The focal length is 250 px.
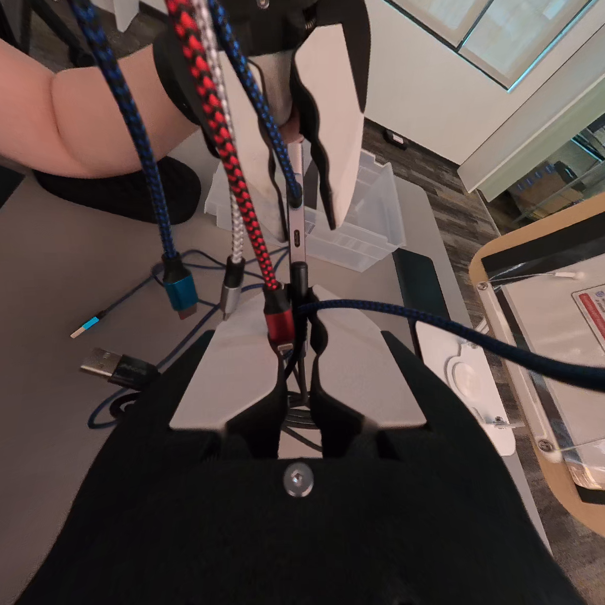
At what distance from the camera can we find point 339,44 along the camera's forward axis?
12.1cm

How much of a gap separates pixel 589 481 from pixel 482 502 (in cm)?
33.0

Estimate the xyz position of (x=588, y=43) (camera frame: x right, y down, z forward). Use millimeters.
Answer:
(2362, -2133, 2095)

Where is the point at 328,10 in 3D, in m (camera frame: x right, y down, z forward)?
(0.012, -0.137, 0.119)

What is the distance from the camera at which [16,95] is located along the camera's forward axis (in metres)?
0.243

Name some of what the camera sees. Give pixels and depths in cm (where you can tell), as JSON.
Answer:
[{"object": "clear plastic box", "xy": [353, 239]}, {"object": "USB-A plug", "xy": [111, 363], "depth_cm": 12.0}, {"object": "sign stand", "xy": [546, 315], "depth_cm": 30.2}, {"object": "blue braided cable", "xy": [262, 108]}, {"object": "slim grey hub", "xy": [297, 226], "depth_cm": 12.0}]

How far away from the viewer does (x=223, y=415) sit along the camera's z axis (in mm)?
66

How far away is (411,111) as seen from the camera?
2539mm

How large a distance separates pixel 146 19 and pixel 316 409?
118.89 inches

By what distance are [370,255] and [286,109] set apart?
294 millimetres

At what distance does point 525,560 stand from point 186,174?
476 mm

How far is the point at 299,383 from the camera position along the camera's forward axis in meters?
0.149

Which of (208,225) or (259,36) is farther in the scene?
(208,225)

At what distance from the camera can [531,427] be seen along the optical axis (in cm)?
26.9

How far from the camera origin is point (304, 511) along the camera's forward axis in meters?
0.046

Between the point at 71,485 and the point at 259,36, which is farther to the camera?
the point at 71,485

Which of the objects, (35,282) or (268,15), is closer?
(268,15)

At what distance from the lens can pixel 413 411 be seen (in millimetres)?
67
